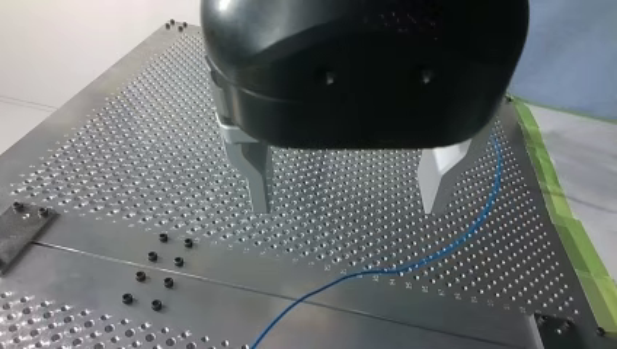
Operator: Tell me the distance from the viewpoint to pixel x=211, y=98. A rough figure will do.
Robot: 80 cm.
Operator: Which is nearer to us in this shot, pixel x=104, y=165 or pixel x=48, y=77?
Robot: Pixel x=104, y=165.
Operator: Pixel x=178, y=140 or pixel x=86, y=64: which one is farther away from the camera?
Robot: Pixel x=86, y=64.
